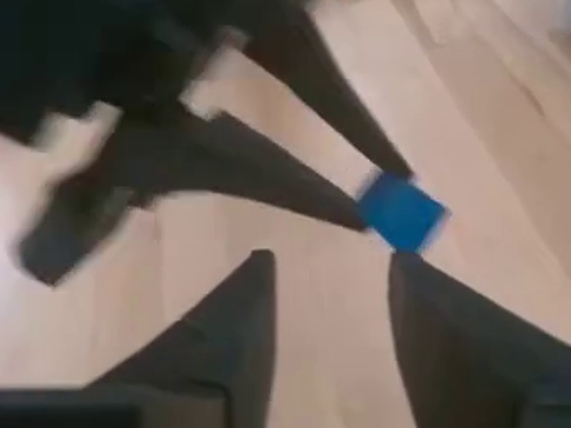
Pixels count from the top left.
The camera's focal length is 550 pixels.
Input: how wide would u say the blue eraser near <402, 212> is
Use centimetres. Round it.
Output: ~3 centimetres
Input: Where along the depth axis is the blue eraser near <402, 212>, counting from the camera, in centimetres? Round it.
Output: ~18 centimetres
